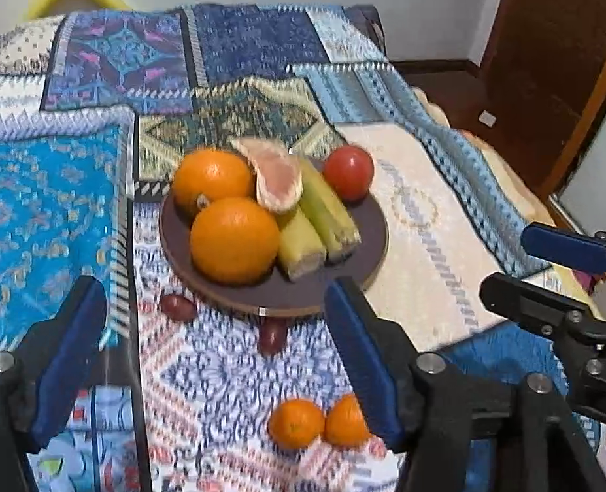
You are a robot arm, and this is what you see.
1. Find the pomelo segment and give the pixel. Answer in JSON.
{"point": [272, 176]}
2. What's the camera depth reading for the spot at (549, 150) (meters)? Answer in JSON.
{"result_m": 1.78}
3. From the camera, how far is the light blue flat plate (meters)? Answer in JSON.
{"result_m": null}
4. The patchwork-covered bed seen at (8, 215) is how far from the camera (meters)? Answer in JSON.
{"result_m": 0.28}
